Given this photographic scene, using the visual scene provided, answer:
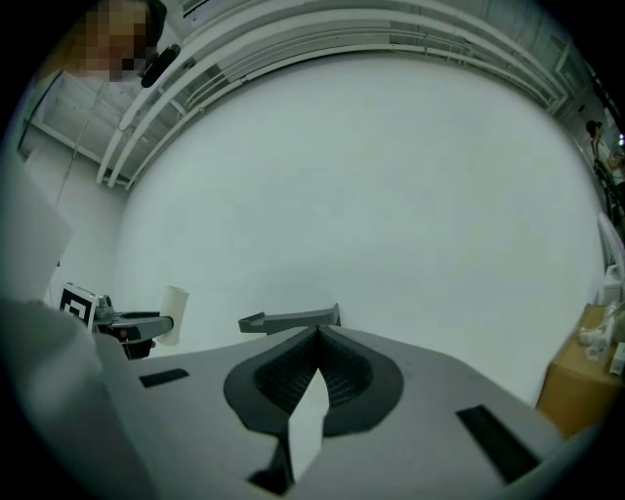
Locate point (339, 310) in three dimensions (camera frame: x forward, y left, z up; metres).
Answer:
(0.279, -0.051, -0.117)

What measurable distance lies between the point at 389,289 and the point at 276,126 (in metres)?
0.649

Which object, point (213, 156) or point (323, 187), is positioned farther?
point (213, 156)

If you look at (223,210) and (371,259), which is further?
(223,210)

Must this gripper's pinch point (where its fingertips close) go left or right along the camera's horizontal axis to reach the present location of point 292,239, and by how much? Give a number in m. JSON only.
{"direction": "left", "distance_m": 0.042}

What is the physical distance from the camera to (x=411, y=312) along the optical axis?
0.802ft

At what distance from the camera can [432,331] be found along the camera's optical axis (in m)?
0.226

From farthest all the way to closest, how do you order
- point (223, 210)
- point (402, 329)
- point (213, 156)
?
point (213, 156)
point (223, 210)
point (402, 329)

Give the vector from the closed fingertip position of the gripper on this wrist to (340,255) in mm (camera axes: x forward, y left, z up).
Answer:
(194, -62, 45)

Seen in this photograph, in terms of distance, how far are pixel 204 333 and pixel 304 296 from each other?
1.150ft

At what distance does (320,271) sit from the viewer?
30.4 cm

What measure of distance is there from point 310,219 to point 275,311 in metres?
0.223

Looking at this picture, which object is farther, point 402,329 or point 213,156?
point 213,156

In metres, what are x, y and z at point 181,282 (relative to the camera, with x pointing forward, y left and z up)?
(0.415, 0.474, -0.112)

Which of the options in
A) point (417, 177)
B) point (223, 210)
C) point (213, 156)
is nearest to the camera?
point (417, 177)

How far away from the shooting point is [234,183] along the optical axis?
0.432 m

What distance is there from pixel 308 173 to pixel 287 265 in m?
0.245

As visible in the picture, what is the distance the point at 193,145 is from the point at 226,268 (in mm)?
908

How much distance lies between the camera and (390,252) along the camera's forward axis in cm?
27.7

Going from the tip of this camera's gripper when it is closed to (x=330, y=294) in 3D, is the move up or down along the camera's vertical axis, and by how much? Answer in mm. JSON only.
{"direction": "down", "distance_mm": 34}

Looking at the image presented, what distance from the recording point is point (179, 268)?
432 mm

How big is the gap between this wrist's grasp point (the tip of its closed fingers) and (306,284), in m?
0.201

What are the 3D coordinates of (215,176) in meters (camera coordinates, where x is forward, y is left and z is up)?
(0.476, 0.384, 0.294)

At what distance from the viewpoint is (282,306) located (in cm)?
31.0

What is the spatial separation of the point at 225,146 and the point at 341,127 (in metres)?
0.503

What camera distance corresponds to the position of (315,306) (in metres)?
0.292

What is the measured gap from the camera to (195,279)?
39.6 centimetres
